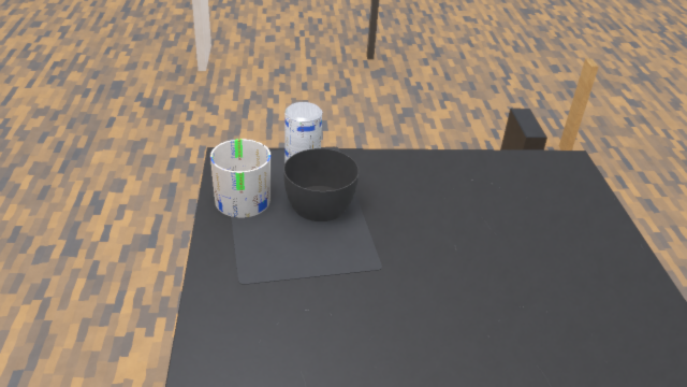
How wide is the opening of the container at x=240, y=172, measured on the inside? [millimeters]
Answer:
Approximately 94 millimetres.
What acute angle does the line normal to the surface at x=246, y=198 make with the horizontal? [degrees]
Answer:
Approximately 1 deg.
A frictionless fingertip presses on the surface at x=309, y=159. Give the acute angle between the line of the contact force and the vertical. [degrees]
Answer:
Approximately 86 deg.
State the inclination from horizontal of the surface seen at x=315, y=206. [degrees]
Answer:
Approximately 80 deg.
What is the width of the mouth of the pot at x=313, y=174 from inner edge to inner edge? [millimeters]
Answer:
Approximately 124 millimetres.
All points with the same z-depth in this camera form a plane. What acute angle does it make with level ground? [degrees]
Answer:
Approximately 53 deg.
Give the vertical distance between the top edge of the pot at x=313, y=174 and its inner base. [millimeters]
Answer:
Approximately 71 millimetres.
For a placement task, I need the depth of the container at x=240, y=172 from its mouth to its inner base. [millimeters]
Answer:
Approximately 90 millimetres.
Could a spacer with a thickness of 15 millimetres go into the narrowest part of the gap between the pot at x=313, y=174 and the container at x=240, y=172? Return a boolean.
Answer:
True
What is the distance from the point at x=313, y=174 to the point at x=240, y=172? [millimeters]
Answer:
Approximately 169 millimetres.
